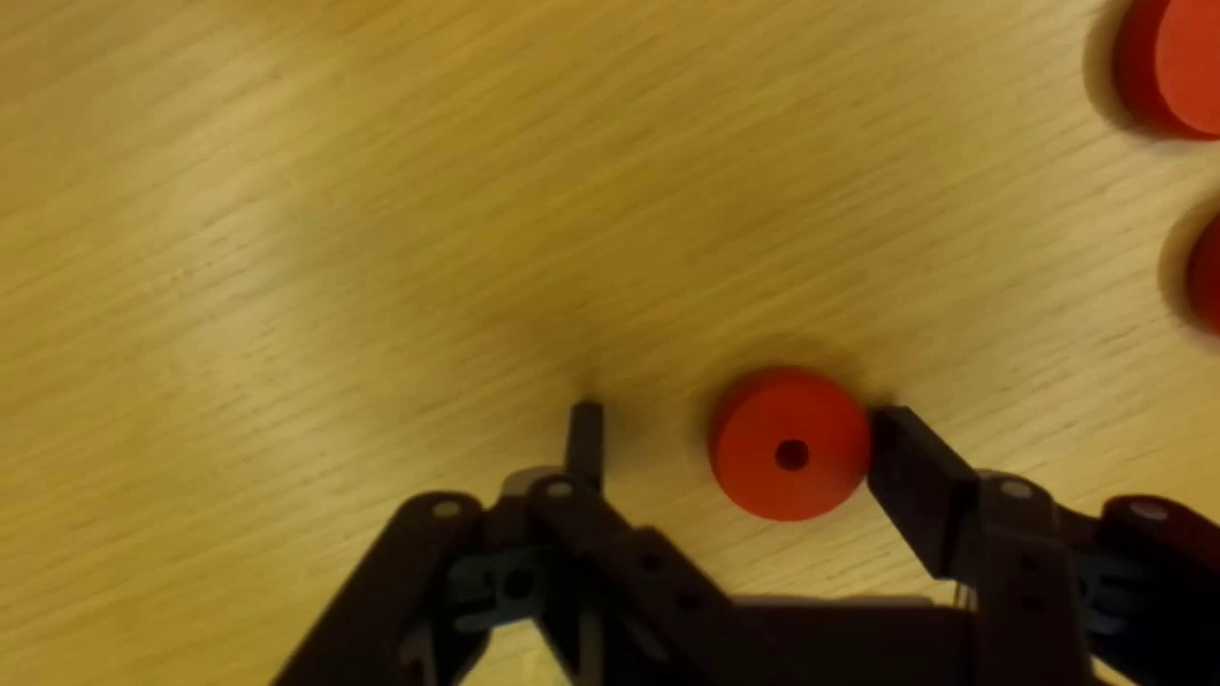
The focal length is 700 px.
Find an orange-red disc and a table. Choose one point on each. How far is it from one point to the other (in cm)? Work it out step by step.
Orange-red disc: pixel (788, 420), depth ≈ 15.5 cm
Table: pixel (287, 237), depth ≈ 15.1 cm
Difference across the image ≈ 11.6 cm
Depth difference = 15.5 - 15.1 = 0.4 cm
Total distance = sqrt(difference across the image^2 + depth difference^2) = sqrt(11.6^2 + 0.4^2) = 11.6 cm
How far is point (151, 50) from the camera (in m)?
0.14
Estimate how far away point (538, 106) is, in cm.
14.3
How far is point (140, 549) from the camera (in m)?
0.17
